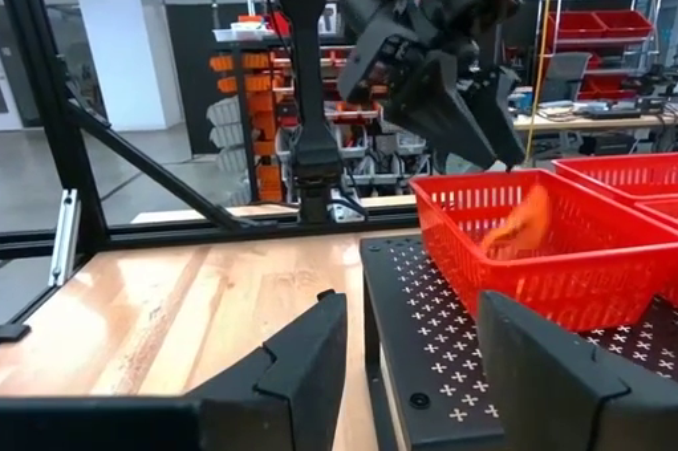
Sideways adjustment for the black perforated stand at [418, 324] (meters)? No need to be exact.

right by 0.02

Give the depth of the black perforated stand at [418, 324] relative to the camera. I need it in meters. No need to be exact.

0.25

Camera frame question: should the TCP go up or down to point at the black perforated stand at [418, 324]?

down

